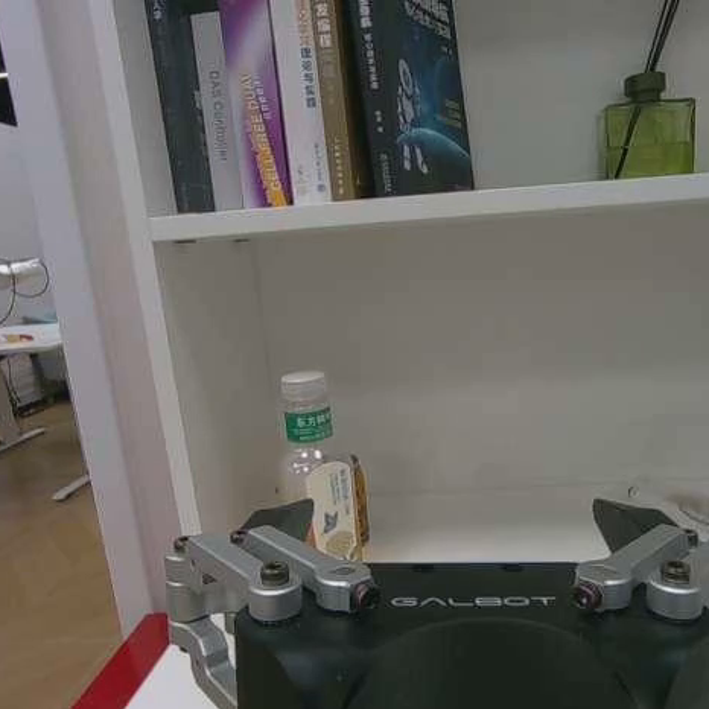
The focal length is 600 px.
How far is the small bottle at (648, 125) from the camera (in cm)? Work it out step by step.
True span ~ 9.0 cm
Edges: (604, 125), (694, 125)
Apparent span = 694 - 604 = 90 px
Distance from the camera = focal length * true span / apparent span = 600 * 9.0 / 90 = 60.0 cm
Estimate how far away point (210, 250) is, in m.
0.58
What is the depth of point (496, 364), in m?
0.72
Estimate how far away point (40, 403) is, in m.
4.69
